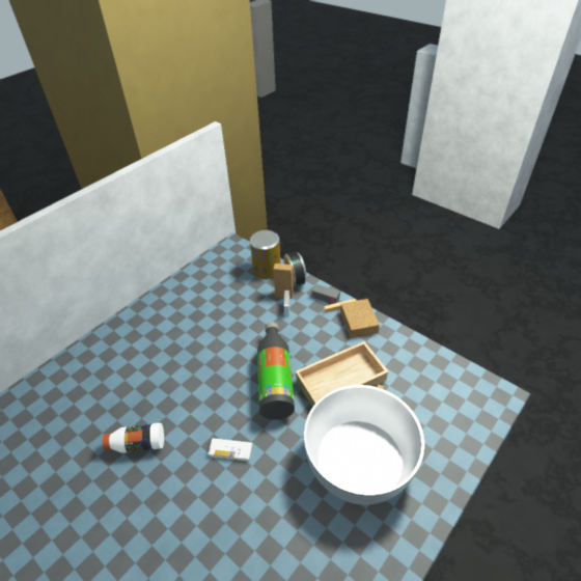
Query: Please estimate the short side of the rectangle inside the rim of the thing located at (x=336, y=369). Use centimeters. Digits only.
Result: 8.2
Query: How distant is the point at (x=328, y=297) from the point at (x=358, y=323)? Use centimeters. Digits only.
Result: 11.5
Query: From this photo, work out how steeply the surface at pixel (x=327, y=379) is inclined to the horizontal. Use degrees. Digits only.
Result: 0
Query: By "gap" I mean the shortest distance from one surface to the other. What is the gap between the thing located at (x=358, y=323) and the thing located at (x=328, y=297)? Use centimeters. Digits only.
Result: 2.5
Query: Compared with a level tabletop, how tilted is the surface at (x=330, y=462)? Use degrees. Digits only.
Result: 0
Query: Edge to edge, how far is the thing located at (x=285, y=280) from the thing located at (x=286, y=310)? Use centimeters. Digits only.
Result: 0.9
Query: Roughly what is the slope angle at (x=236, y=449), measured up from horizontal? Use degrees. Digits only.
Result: 0
